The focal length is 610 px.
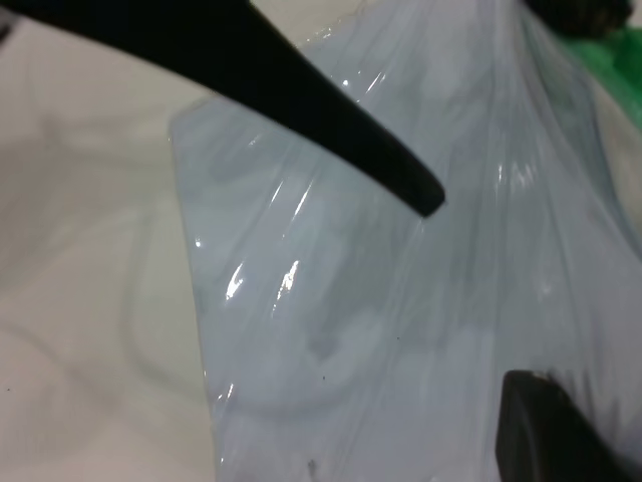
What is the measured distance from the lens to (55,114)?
38.8cm

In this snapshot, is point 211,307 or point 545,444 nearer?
point 545,444

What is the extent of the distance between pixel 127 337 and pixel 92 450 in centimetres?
5.0

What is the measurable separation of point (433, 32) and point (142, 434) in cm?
22.8

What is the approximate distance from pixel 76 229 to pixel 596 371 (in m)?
0.262

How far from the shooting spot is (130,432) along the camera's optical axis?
0.262 meters

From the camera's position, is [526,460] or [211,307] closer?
[526,460]

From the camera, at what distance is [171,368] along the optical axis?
0.267 metres

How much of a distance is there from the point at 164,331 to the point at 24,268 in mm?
110

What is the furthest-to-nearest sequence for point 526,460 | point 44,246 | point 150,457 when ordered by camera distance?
point 44,246
point 150,457
point 526,460

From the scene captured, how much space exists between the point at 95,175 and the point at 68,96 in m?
0.078

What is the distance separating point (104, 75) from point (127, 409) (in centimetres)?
21.9

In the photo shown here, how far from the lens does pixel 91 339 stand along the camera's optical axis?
29.4cm

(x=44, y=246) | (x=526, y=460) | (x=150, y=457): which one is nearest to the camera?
(x=526, y=460)

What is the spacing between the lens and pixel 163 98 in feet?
1.155

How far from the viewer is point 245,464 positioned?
0.249 m

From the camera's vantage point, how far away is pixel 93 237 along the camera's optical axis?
32.6 centimetres

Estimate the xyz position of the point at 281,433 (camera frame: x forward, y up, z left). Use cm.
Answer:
(25.1, -7.7, 1.4)

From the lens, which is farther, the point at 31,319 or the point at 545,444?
the point at 31,319

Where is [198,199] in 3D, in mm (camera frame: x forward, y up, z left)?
(317, 24, 61)

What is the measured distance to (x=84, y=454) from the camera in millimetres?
267

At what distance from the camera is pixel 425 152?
0.277 metres

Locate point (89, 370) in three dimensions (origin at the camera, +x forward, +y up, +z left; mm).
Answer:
(287, -58, 105)
